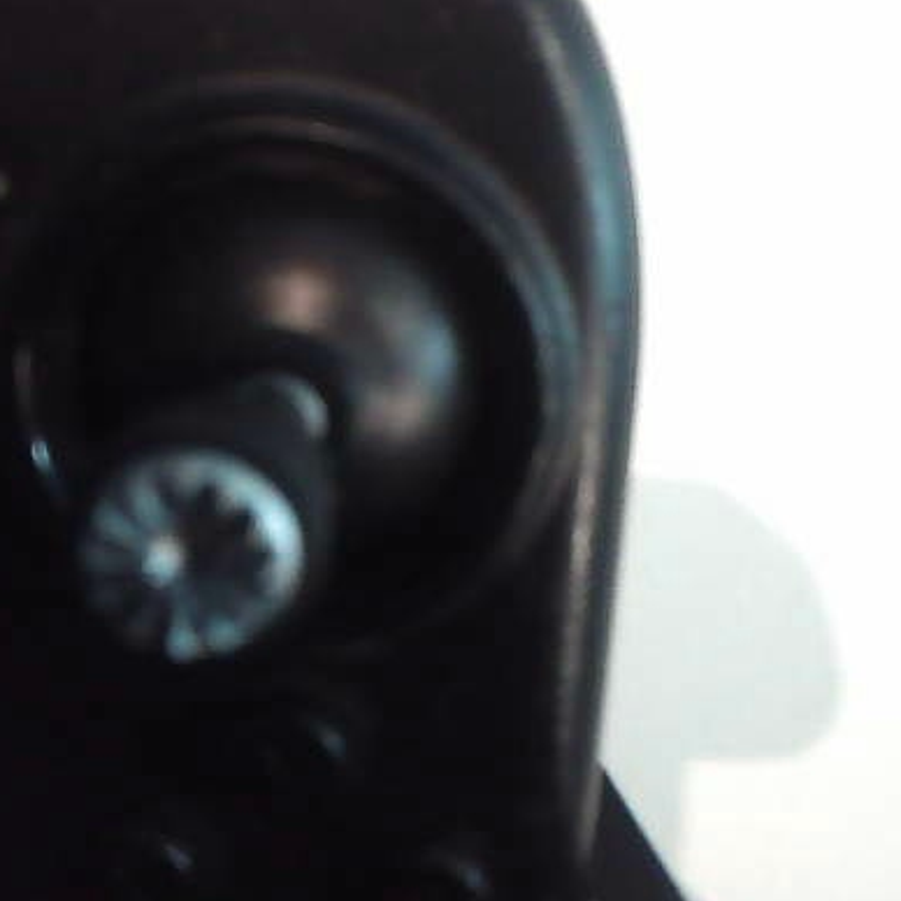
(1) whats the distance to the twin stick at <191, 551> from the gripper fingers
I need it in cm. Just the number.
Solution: 4.7
